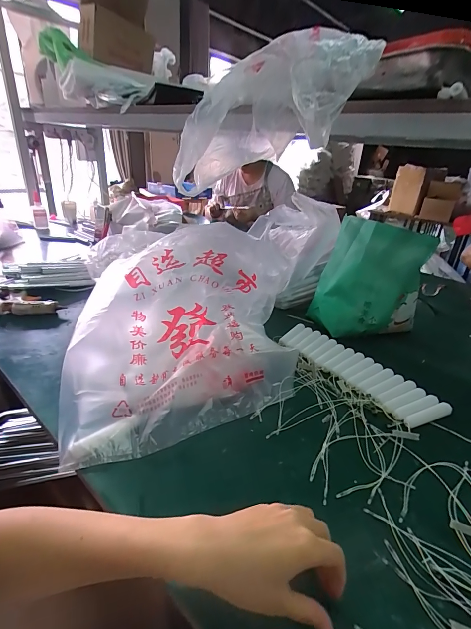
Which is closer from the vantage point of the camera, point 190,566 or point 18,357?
point 190,566

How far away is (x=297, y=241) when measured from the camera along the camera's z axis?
74.6 centimetres

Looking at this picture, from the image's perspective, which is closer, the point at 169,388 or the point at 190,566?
the point at 190,566

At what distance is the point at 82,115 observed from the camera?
962 mm

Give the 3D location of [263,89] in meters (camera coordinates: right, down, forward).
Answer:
(0.043, -0.345, 0.507)

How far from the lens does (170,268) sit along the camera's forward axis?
521 mm

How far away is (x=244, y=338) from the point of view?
50.3 cm

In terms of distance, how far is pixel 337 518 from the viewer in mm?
357

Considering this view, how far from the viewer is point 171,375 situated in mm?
474

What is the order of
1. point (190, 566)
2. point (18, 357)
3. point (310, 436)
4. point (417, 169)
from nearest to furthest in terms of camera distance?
point (190, 566)
point (310, 436)
point (18, 357)
point (417, 169)

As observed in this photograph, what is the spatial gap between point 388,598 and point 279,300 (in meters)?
0.585

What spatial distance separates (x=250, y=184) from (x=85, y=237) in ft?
2.700

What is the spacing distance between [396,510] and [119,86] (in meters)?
1.085

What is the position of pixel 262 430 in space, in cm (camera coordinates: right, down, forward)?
(3.8, 16.2, 46.3)

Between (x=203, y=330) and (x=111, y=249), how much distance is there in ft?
1.416

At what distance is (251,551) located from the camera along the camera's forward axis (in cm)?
24.9

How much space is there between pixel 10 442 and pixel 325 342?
93.3 centimetres

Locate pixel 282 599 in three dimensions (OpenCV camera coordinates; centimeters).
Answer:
(3.5, 21.1, 24.5)

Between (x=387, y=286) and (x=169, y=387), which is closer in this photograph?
(x=169, y=387)

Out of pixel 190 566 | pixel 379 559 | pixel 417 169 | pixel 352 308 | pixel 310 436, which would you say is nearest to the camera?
pixel 190 566

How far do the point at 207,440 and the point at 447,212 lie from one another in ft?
7.962

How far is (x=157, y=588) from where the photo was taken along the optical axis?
648 mm

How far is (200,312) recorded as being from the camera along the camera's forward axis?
504mm
